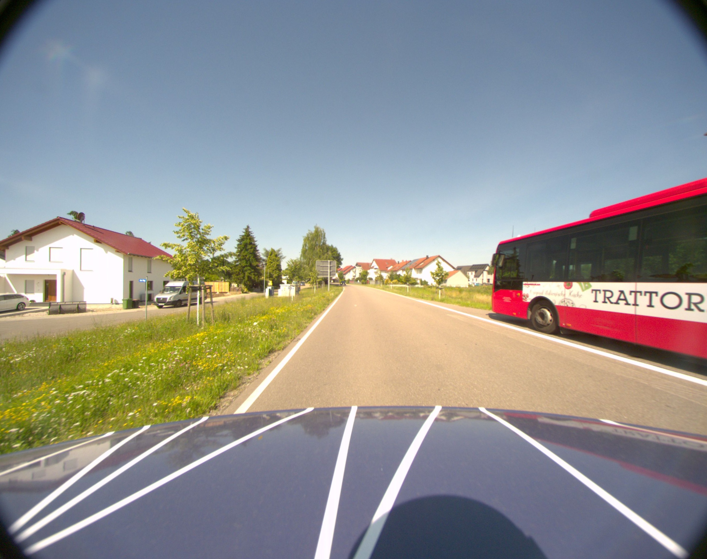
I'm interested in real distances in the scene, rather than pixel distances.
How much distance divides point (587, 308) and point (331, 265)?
110 ft

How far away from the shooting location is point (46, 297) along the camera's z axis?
77.2 ft

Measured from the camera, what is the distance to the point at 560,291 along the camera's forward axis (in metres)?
6.37

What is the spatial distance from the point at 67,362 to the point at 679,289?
12694 millimetres

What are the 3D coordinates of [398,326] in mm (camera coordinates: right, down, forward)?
(1521, 1556, 8758)

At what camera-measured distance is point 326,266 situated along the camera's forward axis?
124ft

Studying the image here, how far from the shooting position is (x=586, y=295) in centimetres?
565

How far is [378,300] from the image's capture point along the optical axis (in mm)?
19801

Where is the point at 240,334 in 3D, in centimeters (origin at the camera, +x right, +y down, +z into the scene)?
(-338, 155, 733)

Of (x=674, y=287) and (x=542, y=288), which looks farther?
(x=542, y=288)

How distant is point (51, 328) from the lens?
13.6 meters

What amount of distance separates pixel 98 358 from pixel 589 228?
12.1 m

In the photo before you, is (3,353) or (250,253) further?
(250,253)

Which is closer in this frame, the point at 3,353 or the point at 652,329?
the point at 652,329

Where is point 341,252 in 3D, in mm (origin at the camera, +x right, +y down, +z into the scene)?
(-4284, -9273, 77706)

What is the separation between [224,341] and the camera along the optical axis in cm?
625

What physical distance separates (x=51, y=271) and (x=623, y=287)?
37253mm

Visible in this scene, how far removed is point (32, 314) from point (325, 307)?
24.8 m

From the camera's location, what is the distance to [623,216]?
198 inches

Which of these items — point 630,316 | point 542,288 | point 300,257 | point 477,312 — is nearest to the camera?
point 630,316

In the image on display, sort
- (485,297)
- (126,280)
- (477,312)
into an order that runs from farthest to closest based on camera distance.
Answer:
(485,297), (126,280), (477,312)

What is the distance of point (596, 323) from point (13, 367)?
498 inches

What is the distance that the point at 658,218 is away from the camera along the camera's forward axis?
172 inches
